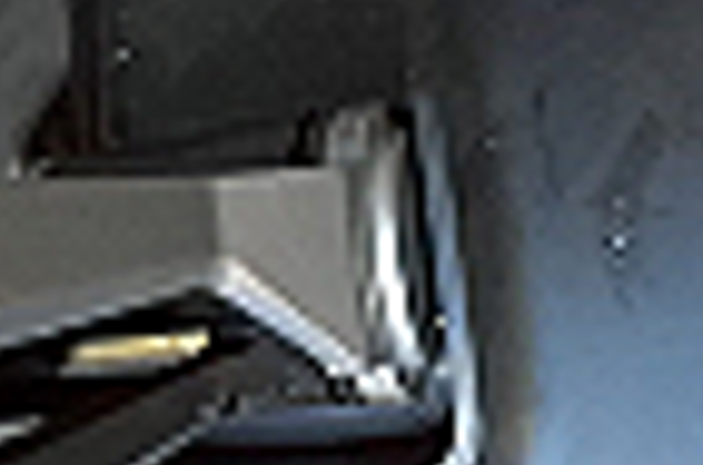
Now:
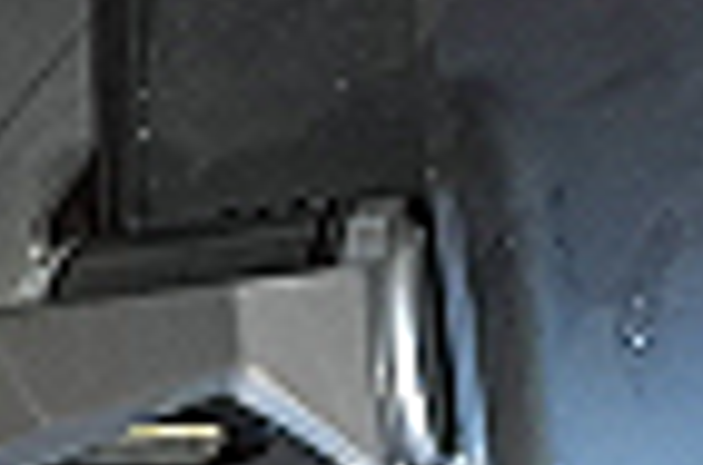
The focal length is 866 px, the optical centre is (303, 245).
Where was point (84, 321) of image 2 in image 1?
[55, 197]
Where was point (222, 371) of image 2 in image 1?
[200, 260]
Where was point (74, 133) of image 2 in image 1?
[51, 53]
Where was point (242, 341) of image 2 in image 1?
[220, 232]
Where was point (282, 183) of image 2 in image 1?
[261, 95]
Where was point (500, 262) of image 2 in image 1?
[480, 164]
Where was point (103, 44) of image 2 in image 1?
out of view
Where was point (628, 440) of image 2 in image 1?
[610, 340]
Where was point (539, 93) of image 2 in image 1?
out of view
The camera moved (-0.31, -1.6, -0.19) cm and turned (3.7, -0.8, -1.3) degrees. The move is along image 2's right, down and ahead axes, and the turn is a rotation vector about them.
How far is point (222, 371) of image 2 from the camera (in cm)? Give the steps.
Match in image 1: (200, 260)
Lens distortion: small
Corrected for the turn = (200, 260) rotated by (-3.7, 0.8, 1.3) degrees = (211, 314)
Disparity in y = 314 - 371 = -57 px
Pixels from centre = 314 - 245 = 69 px
Depth = (focal length * move down - pixels from centre * move ahead) / disparity = (866 * (-1.6) - 69 * (-0.19)) / (-57) = (-1385.6 - (-13.11)) / (-57) = -1372.49 / (-57) = 24.1 cm
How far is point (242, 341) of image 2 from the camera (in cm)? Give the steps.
Match in image 1: (220, 232)
Lens distortion: small
Corrected for the turn = (220, 232) rotated by (-3.7, 0.8, 1.3) degrees = (232, 286)
Disparity in y = 286 - 341 = -55 px
Pixels from centre = 286 - 245 = 41 px
Depth = (focal length * move down - pixels from centre * move ahead) / disparity = (866 * (-1.6) - 41 * (-0.19)) / (-55) = (-1385.6 - (-7.79)) / (-55) = -1377.81 / (-55) = 25.1 cm
